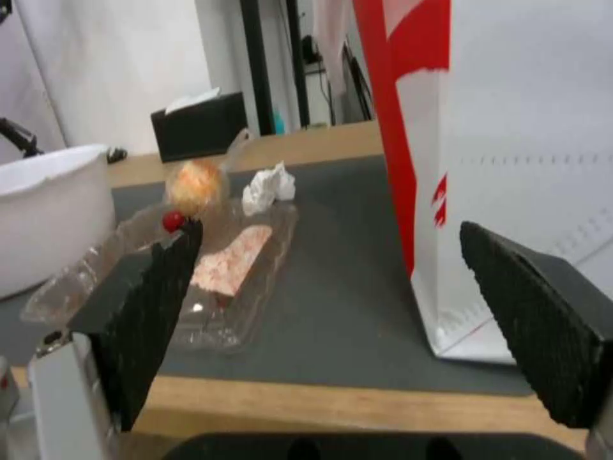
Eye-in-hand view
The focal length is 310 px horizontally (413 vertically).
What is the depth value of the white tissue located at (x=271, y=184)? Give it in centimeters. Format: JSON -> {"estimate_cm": 44.4}
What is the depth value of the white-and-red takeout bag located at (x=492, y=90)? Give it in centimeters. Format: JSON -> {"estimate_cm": 15.4}
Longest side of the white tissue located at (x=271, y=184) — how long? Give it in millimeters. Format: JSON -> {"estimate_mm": 83}
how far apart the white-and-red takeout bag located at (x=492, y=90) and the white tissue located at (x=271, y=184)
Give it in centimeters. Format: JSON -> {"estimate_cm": 32.3}
